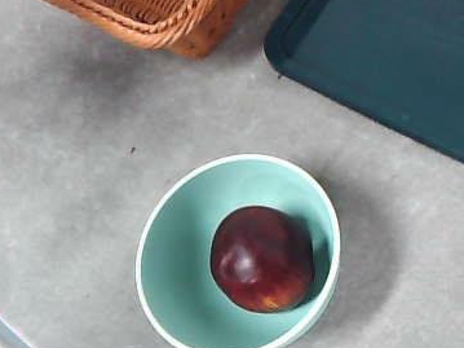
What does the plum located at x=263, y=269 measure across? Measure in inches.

around 2 in

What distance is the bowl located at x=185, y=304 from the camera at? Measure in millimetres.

around 342 mm

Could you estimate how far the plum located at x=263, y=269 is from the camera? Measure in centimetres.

around 31 cm

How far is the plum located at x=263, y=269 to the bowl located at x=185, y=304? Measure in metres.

around 0.06 m

